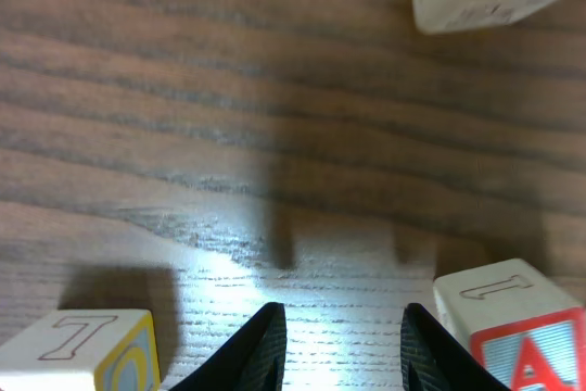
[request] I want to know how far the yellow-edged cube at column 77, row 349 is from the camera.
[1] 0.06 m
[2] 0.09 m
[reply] [2]
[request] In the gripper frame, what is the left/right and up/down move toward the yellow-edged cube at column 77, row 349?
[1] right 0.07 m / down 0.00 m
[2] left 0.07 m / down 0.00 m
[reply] [2]
